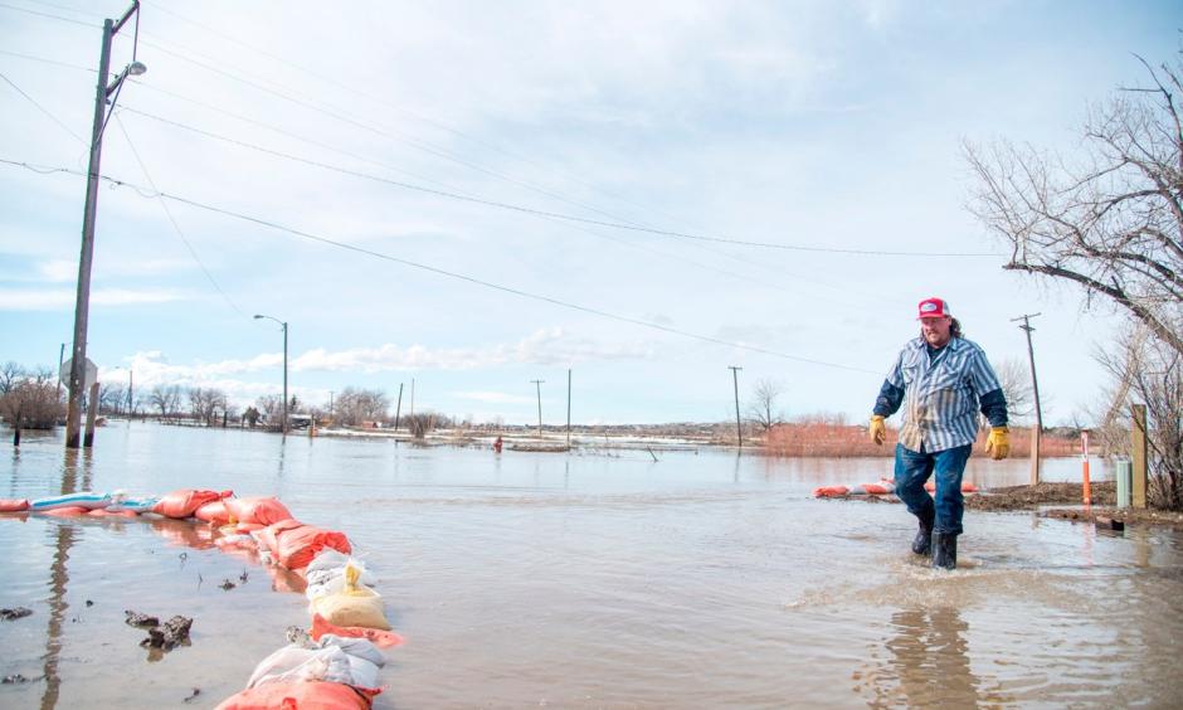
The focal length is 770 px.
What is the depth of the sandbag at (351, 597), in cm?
356.4
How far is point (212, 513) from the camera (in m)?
7.080
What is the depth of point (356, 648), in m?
2.896
